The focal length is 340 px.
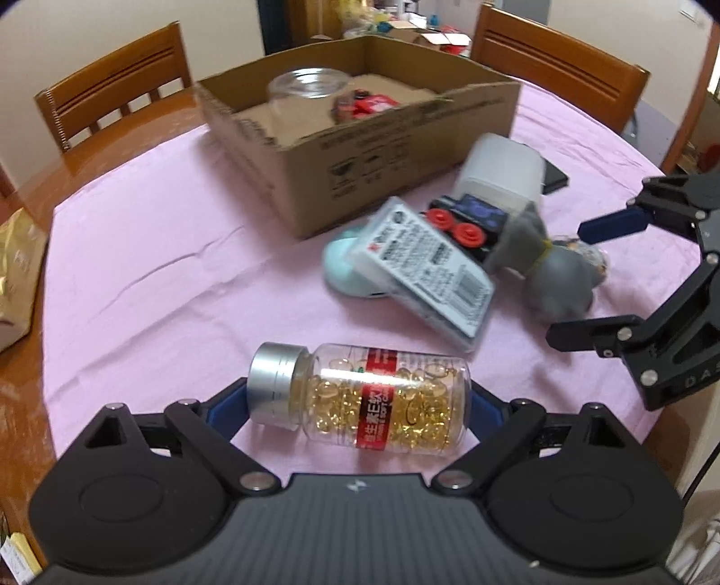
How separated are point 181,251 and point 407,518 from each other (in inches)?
9.37

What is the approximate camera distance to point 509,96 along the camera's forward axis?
0.787 ft

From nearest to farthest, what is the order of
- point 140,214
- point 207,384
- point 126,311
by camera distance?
point 207,384 < point 126,311 < point 140,214

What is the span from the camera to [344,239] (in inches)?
7.79

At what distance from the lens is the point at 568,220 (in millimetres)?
243

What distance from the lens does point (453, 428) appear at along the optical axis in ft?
0.39

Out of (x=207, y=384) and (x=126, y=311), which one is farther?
(x=126, y=311)

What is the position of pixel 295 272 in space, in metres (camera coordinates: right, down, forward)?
(-0.039, -0.020, 0.212)

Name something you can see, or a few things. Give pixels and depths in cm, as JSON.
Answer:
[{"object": "capsule bottle", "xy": [360, 398], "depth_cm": 12.1}]

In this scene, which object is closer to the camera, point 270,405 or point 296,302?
point 270,405

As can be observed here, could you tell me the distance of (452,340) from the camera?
0.577ft

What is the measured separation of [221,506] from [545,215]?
0.955 ft

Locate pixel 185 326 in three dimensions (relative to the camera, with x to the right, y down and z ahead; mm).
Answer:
(-106, 15, 190)

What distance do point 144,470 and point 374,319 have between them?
0.495 feet

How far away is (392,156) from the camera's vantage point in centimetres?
21.7

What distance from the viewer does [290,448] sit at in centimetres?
15.2

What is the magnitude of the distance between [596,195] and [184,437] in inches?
14.78

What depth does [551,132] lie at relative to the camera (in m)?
0.33
